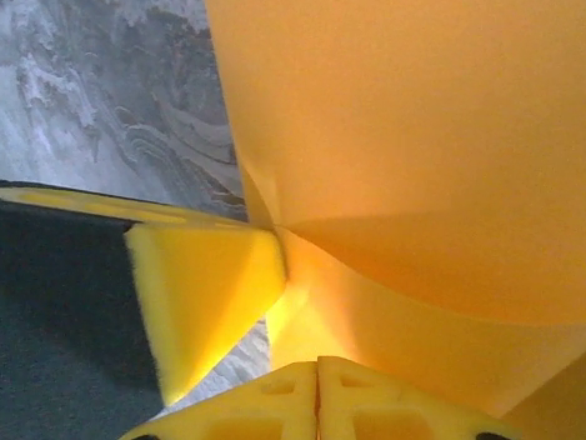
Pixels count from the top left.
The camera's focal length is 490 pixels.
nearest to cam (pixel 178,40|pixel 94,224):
Pixel 94,224.
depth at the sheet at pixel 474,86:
71 mm.
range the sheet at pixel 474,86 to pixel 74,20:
161 mm.
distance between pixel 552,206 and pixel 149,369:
74 mm.
